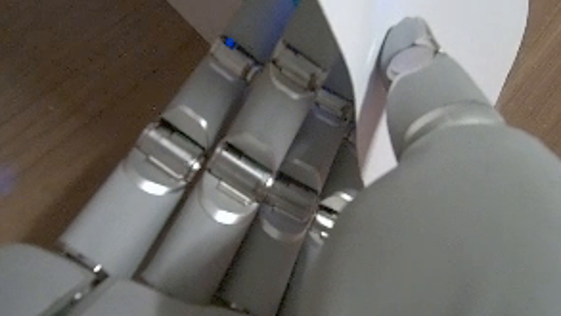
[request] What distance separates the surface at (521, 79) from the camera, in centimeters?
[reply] roughly 43.3 centimeters
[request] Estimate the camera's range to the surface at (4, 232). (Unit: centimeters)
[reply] roughly 18.0 centimeters
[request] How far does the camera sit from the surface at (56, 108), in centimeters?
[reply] roughly 18.6 centimeters
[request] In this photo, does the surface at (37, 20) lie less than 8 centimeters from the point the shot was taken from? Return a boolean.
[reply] false
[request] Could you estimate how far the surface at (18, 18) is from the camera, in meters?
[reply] roughly 0.176 meters
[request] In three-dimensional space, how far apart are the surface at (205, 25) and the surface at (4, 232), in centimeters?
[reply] roughly 12.1 centimeters
